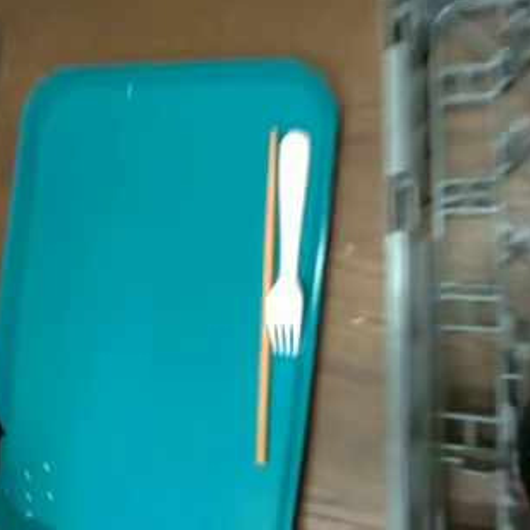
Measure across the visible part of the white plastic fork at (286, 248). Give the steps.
Real span ~ 15.9 cm
Edge pixels: (282, 354), (292, 131)
Span in pixels = sqrt((292 - 282)**2 + (354 - 131)**2) = 223 px
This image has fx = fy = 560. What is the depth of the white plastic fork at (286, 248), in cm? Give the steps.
Depth = focal length * real span / span in pixels = 560 * 15.9 / 223 = 39.9 cm
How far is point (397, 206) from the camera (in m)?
0.278
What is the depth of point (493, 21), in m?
0.344
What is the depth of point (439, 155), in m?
0.350
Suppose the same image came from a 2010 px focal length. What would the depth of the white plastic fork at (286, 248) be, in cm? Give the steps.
Depth = focal length * real span / span in pixels = 2010 * 15.9 / 223 = 143.3 cm
